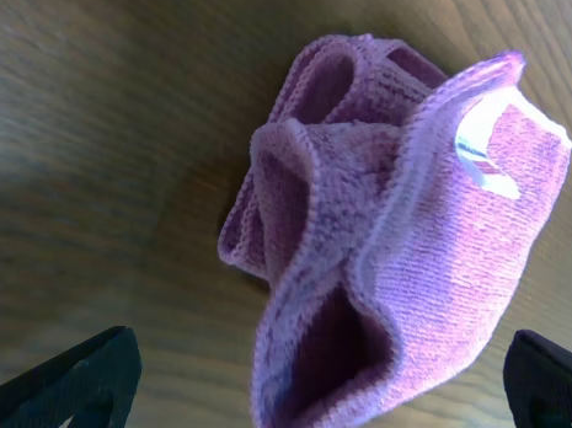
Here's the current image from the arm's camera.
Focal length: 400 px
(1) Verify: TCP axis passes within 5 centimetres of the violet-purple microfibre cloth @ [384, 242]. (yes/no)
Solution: Yes.
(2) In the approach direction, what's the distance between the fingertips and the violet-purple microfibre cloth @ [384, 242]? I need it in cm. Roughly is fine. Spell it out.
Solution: Two centimetres.
